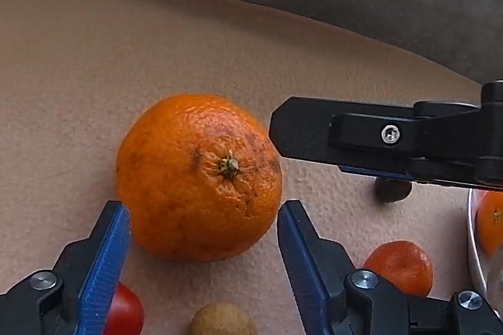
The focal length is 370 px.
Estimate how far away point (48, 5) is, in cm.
22.1
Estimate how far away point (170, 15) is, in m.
0.255
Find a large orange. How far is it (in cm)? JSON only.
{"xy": [199, 166], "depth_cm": 13.2}
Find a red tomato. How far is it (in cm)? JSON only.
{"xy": [126, 314], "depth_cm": 11.4}
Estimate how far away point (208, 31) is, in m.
0.260
